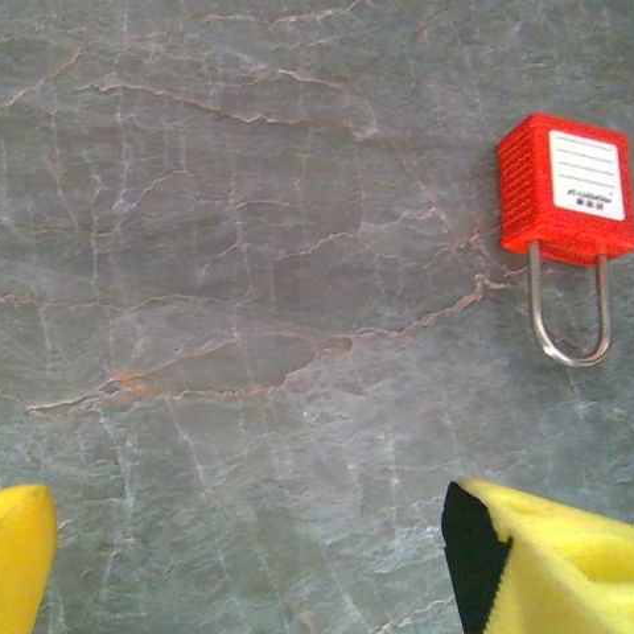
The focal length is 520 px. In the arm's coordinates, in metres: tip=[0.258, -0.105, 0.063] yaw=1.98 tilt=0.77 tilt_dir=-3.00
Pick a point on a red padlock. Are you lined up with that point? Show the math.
Red padlock: at (565, 175)
Where the gripper would land if it went straight down: (202, 498)
Offset right in the picture ≈ 0.119 m
Offset up in the picture ≈ 0.100 m
Picture right, in the arm's axes = (cos(yaw), sin(yaw)) = (cos(1.98), sin(1.98)) = (-0.398, 0.917)
Picture up, in the arm's axes = (-sin(yaw), cos(yaw)) = (-0.917, -0.398)
Move = offset right × picture right + offset up × picture up = 0.119 × (-0.398, 0.917) + 0.100 × (-0.917, -0.398) = (-0.139, 0.069) m
New position = tip + move = (0.258, -0.105) + (-0.139, 0.069) = (0.119, -0.036) m
Length of the move = √((-0.139)² + 0.069²) = 0.155 m
Lined up (within 0.02 m)? 0.155 ≥ 0.02, so no
